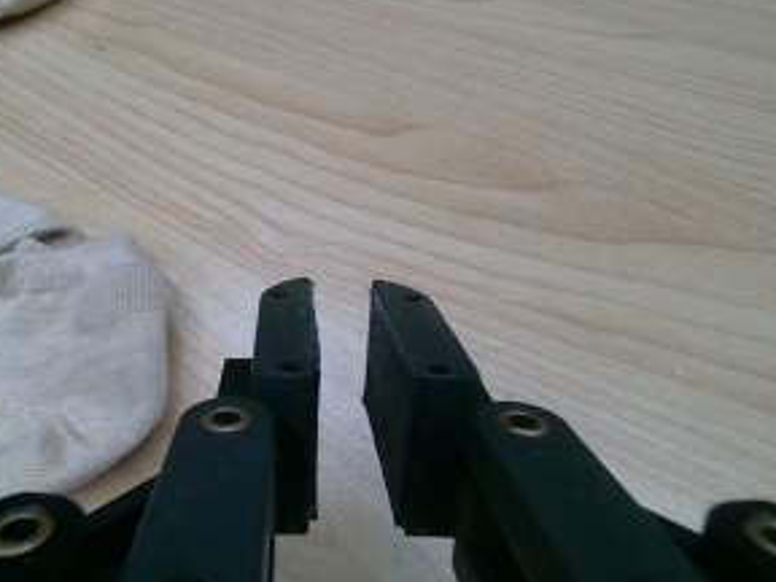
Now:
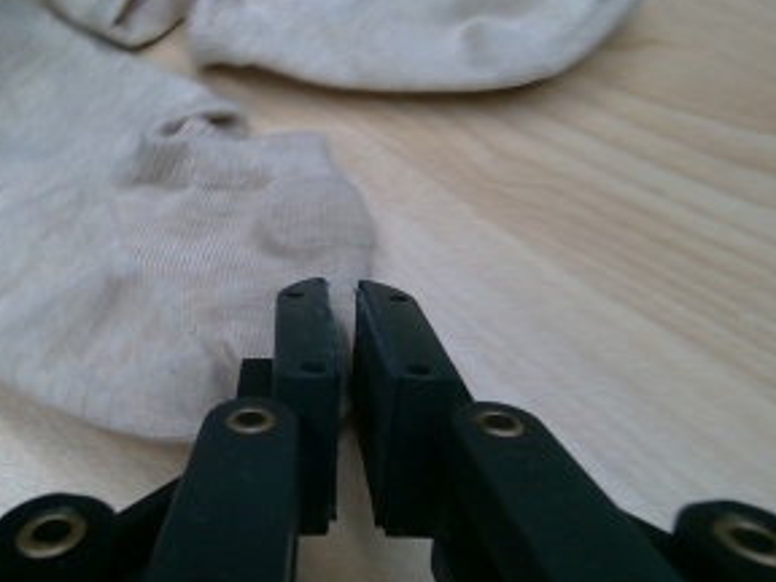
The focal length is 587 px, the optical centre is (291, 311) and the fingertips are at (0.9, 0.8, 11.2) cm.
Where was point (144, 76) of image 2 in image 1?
out of view
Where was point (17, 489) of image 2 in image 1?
out of view
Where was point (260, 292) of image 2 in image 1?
[76, 370]
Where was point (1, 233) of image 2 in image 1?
out of view
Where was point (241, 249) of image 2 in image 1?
[66, 336]
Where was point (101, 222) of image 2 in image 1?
out of view
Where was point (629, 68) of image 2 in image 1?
[390, 150]
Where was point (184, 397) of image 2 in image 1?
[15, 471]
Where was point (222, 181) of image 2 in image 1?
[47, 285]
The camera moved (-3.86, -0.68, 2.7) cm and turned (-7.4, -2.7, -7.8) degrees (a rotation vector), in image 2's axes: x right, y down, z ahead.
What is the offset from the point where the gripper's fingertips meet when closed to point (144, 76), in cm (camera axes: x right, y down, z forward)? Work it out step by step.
Match in image 1: out of view, so can't triangulate
Depth by eye ≈ 15.2 cm
Right of the camera = (x - centre x) × depth / focal length = (144 - 291) × 15.2 / 587 = -3.8 cm
Down from the camera = (y - centre y) × depth / focal length = (76 - 311) × 15.2 / 587 = -6.1 cm
From the fingertips = (right, down, depth) - fingertips = (-3.8, -6.1, 15.2) - (0.9, 0.8, 11.2) = (-4.7, -6.9, 4.0) cm
Between the fingers? no
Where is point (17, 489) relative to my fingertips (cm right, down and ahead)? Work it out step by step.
Match in image 1: out of view, so can't triangulate
Depth by eye ≈ 10.6 cm
Right of the camera = (x - centre x) × depth / focal length = (17 - 291) × 10.6 / 587 = -4.9 cm
Down from the camera = (y - centre y) × depth / focal length = (489 - 311) × 10.6 / 587 = 3.2 cm
From the fingertips = (right, down, depth) - fingertips = (-4.9, 3.2, 10.6) - (0.9, 0.8, 11.2) = (-5.8, 2.4, -0.6) cm
Between the fingers? no
